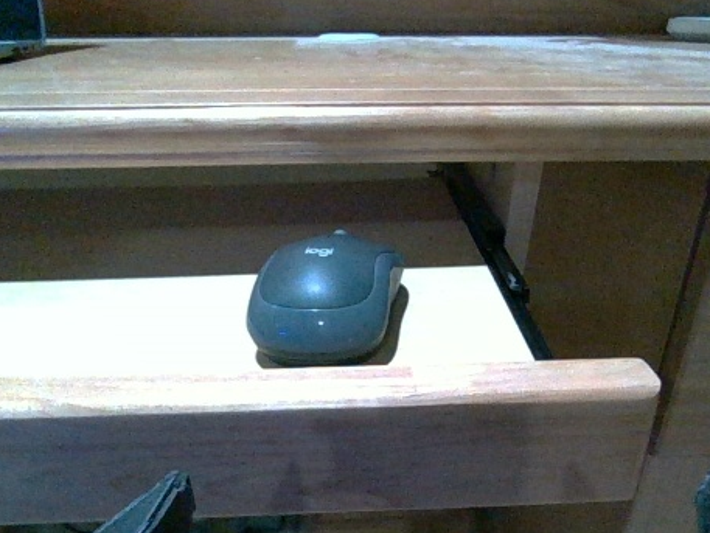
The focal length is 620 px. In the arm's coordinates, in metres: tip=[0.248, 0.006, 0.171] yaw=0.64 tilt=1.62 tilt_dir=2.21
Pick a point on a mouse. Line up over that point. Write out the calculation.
Mouse: pixel (323, 296)
Spot straight below the gripper: below the image
Gap right in the image ~ -0.034 m
Gap up in the image ~ 0.139 m
Image right, in the arm's axes = (cos(yaw), sin(yaw)) = (cos(0.64), sin(0.64)) = (0.802, 0.597)
Image up, in the arm's axes = (-sin(yaw), cos(yaw)) = (-0.597, 0.802)
Move = gap right * image right + gap up * image up = -0.034 * (0.802, 0.597) + 0.139 * (-0.597, 0.802) = (-0.110, 0.091) m
New position = tip + move = (0.248, 0.006) + (-0.110, 0.091) = (0.138, 0.097) m
Length of the move = sqrt((-0.110)**2 + 0.091**2) = 0.143 m
Already lined up (within 0.02 m)? 0.143 >= 0.02, so no
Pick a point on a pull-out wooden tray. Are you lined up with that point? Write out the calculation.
Pull-out wooden tray: pixel (266, 398)
Spot straight below the gripper: below the image
Gap right in the image ~ -0.048 m
Gap up in the image ~ 0.089 m
Image right, in the arm's axes = (cos(yaw), sin(yaw)) = (cos(0.64), sin(0.64)) = (0.802, 0.597)
Image up, in the arm's axes = (-sin(yaw), cos(yaw)) = (-0.597, 0.802)
Move = gap right * image right + gap up * image up = -0.048 * (0.802, 0.597) + 0.089 * (-0.597, 0.802) = (-0.092, 0.043) m
New position = tip + move = (0.248, 0.006) + (-0.092, 0.043) = (0.156, 0.049) m
Length of the move = sqrt((-0.092)**2 + 0.043**2) = 0.102 m
Lined up (within 0.02 m)? 0.102 >= 0.02, so no
